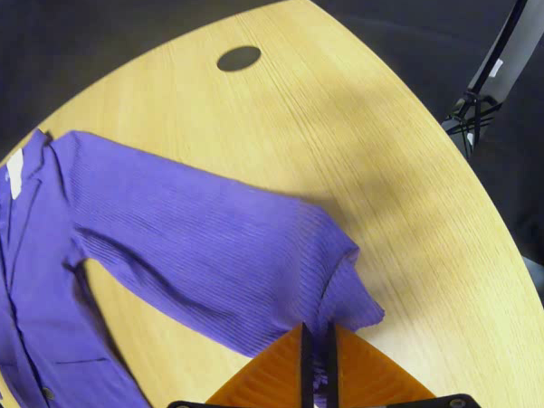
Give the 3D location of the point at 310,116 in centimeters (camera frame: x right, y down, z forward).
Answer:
(3.4, -9.5, 26.3)

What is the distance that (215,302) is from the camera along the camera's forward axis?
0.21 m

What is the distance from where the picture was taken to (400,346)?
17.2cm

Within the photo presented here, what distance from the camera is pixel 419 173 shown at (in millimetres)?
219

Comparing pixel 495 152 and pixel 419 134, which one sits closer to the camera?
pixel 419 134

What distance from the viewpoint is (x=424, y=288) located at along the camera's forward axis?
0.18m

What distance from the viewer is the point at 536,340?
137 millimetres

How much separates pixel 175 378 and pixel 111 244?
0.15m

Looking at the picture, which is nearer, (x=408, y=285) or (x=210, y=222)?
(x=408, y=285)

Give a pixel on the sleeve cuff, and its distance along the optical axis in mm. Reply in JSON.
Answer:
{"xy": [348, 293], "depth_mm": 151}

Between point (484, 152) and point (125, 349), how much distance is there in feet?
2.77

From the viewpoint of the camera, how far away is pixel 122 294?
0.24 meters

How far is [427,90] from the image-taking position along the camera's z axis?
54.4 centimetres

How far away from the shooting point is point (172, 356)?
8.27 inches

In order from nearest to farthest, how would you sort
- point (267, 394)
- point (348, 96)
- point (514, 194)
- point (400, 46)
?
point (267, 394) → point (348, 96) → point (400, 46) → point (514, 194)

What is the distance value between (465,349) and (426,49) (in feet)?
1.84

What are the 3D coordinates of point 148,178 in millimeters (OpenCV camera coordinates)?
(-125, -30, 275)

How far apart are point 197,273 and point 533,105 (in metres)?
0.64
